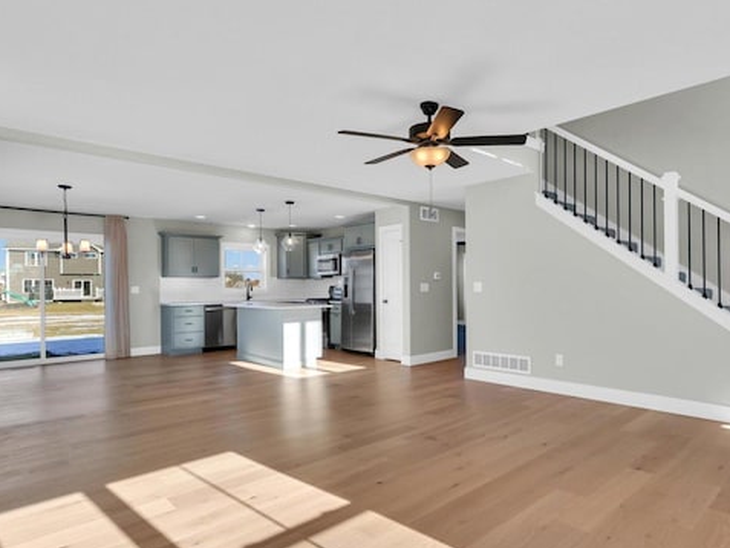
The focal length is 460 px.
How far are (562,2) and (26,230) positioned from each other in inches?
343

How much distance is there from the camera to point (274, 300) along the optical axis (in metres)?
10.6

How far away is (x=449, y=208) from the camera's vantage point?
7906mm

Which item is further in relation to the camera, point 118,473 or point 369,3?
point 118,473

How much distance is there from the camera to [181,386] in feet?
20.2

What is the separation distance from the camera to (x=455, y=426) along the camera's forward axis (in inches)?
158

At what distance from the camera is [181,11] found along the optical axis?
7.71 ft

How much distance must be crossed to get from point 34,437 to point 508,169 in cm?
528

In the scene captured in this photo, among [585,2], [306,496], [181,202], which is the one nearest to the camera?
[585,2]

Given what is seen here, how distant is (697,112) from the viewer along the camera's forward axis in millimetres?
4907

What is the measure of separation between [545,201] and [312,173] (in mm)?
2748

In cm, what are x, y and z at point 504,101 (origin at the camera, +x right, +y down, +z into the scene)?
(104, -128, 334)

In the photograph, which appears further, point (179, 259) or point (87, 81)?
point (179, 259)

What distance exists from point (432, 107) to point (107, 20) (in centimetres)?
196

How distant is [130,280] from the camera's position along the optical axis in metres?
8.83

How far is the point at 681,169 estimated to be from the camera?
5038mm

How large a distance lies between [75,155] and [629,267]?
5.56 m

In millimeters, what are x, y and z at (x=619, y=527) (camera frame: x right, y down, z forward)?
(1303, 1295, 2256)

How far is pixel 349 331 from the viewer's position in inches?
340

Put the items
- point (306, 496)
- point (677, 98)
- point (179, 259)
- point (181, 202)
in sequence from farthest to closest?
point (179, 259)
point (181, 202)
point (677, 98)
point (306, 496)

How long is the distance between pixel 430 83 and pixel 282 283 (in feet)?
27.0

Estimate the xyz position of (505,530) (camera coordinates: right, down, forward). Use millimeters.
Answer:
(719, 1296, 2292)

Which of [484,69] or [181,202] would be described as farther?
[181,202]
